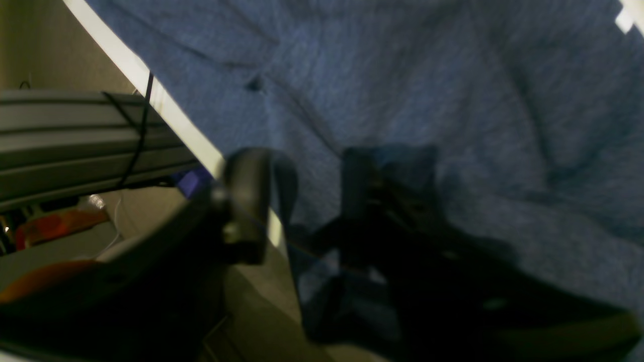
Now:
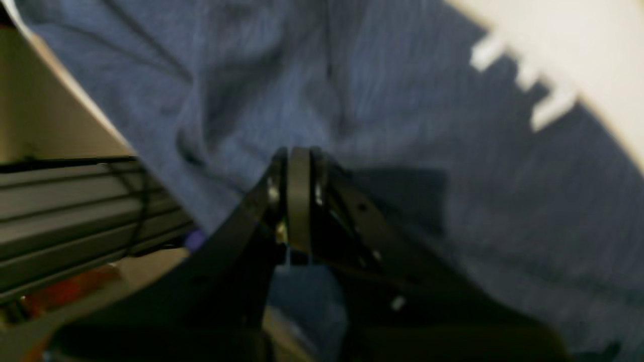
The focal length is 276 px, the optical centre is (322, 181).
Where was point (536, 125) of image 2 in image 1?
moved
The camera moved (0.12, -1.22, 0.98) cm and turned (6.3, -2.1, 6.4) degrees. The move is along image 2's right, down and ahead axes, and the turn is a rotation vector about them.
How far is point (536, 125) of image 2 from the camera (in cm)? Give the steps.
Same point in image 1: it moved, so can't triangulate
Estimated depth: about 9.7 cm
